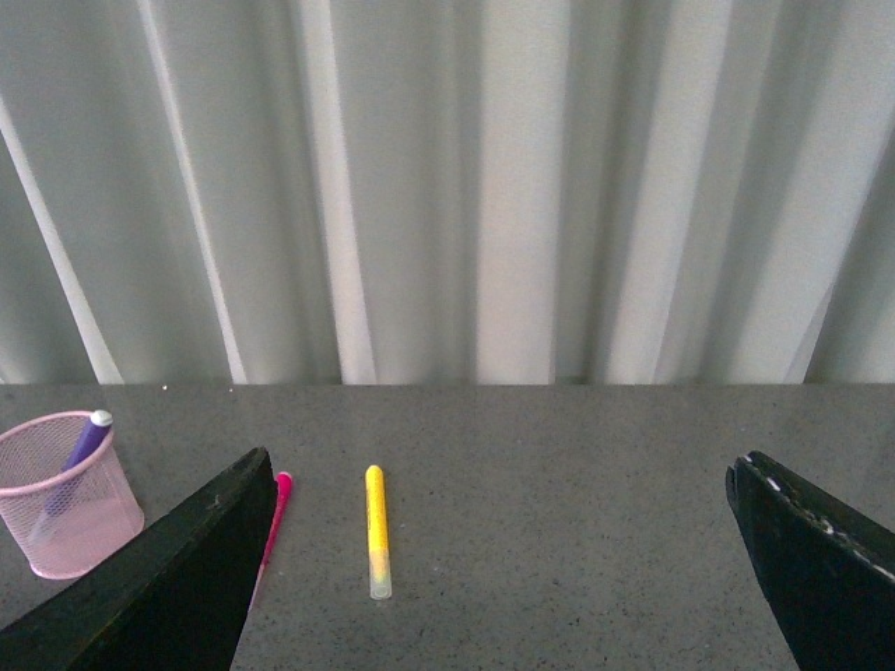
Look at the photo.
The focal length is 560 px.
<question>What direction, left or right, puts the gripper in line with the yellow pen near (378, 524)?
Options: left | right</question>
<answer>left</answer>
<question>State the lateral offset of the pink pen near (287, 482) with respect to the gripper tips.
Options: left by 154 mm | right by 154 mm</question>
<answer>left by 154 mm</answer>
<question>Give the up/down error between the gripper's forward axis and the yellow pen near (378, 524), measured in the wrist camera view.
Options: down by 286 mm | up by 286 mm</question>
<answer>down by 286 mm</answer>
<question>The pink pen near (287, 482) — how far ahead of the fingertips along the approach axis?
Options: 294 mm | 73 mm | 147 mm | 37 mm</question>
<answer>294 mm</answer>
<question>What's the along-axis gap between the gripper tips and the yellow pen near (378, 524)?
Options: 72 mm | 241 mm | 132 mm</question>
<answer>241 mm</answer>
